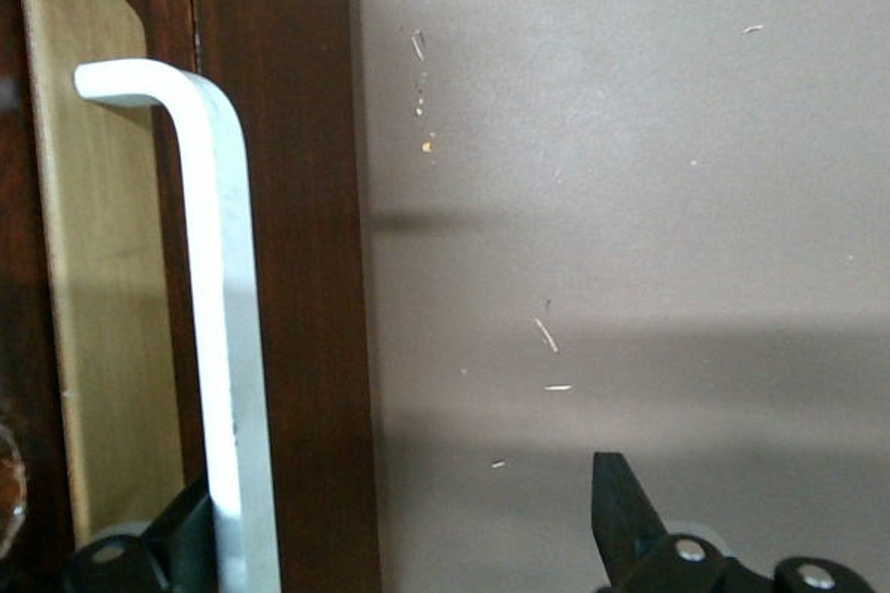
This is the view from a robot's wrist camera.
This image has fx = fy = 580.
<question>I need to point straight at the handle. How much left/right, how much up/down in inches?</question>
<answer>1.7 in left and 3.7 in up.</answer>
